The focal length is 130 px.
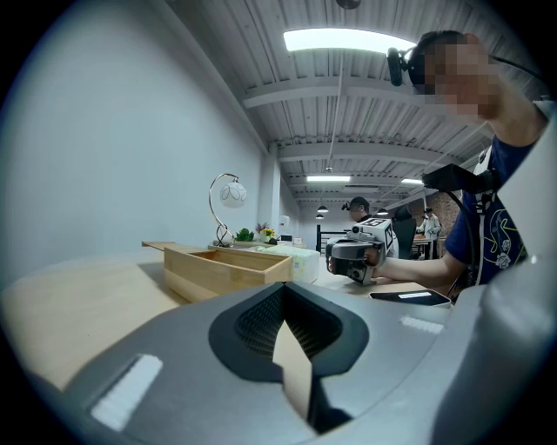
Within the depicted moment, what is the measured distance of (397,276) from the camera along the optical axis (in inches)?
10.70

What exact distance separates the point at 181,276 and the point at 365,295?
37.3cm

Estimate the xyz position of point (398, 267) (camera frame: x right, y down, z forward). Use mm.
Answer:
(319, 121, 270)

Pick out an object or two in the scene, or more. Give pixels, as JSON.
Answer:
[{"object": "box", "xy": [227, 269]}]

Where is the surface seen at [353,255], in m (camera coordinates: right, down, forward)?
(0.141, 0.063, 0.225)

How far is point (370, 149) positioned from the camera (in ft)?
7.035

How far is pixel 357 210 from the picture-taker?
3.997 feet

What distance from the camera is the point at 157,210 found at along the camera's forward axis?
779 millimetres

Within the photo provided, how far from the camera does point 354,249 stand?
0.738ft

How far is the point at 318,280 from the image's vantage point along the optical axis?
36.5 cm

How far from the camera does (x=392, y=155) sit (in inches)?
79.00

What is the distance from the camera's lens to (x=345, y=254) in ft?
0.737
